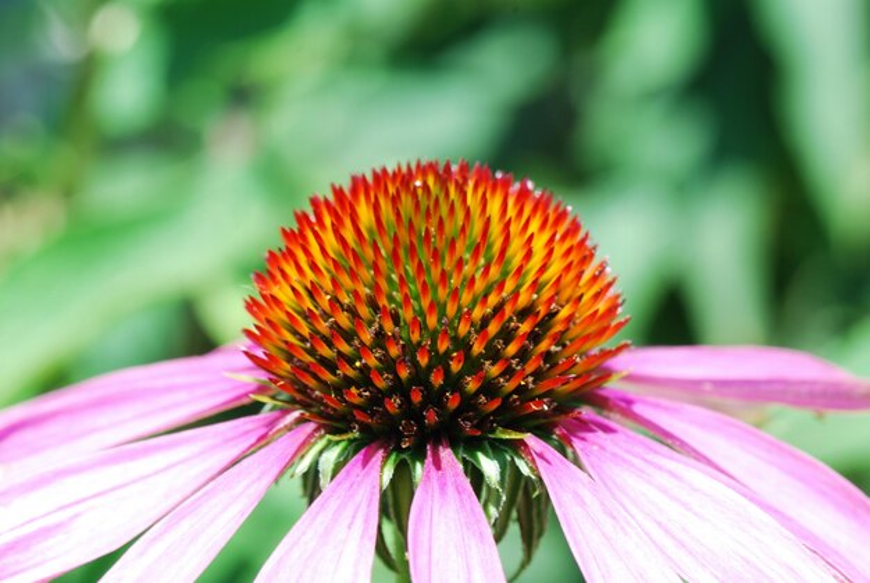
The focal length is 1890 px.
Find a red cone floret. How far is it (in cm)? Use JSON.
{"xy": [435, 308], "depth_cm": 16.9}
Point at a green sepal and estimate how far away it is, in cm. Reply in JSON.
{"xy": [507, 501], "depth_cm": 16.1}
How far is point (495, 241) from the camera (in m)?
0.182
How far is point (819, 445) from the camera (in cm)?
22.9
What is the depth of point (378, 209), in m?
0.181
